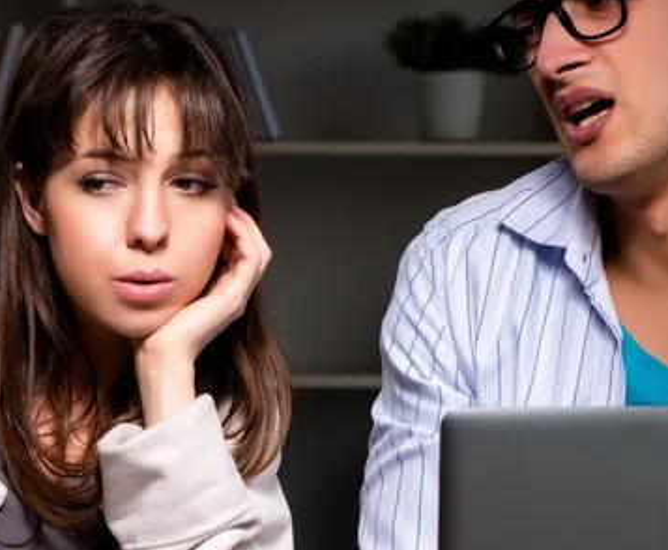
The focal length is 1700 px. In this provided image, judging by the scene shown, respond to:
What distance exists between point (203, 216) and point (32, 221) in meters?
0.18

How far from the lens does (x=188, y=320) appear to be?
1588 millimetres

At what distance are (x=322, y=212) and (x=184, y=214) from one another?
2.44m

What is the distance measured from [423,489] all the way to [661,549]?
39.2 inches

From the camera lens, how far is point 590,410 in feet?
2.80

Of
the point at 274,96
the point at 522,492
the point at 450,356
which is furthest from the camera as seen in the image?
the point at 274,96

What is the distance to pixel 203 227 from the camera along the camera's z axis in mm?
1560

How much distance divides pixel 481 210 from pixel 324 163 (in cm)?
193

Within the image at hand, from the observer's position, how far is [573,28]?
1914 millimetres

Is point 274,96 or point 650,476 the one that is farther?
point 274,96

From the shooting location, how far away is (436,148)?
3.58m

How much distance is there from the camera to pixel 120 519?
57.3 inches

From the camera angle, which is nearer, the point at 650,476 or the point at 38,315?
the point at 650,476

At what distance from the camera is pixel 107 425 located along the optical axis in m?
1.61

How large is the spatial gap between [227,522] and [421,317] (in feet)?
1.90

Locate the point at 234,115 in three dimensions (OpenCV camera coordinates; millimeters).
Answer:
(-94, -151, 1610)

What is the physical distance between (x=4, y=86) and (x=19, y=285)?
194cm

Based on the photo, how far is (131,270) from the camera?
5.04 feet

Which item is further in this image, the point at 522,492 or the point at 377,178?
the point at 377,178

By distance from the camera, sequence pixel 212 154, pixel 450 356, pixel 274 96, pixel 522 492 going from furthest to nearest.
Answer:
pixel 274 96
pixel 450 356
pixel 212 154
pixel 522 492

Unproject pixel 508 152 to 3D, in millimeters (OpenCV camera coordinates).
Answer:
(363, -256, 3583)

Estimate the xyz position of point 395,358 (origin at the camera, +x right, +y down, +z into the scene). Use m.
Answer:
(0.07, 0.10, 1.98)

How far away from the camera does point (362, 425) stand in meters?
4.00
